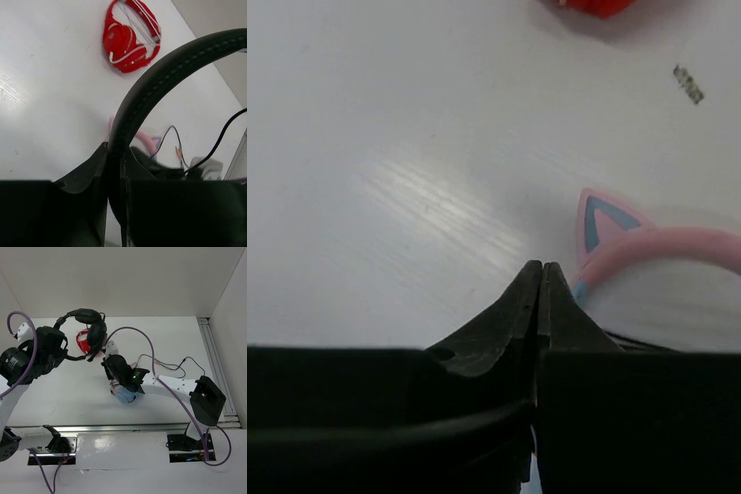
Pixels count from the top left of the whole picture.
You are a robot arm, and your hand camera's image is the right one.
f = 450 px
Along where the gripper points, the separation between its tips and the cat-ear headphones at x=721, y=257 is 7.8cm.
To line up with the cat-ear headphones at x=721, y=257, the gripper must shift right.
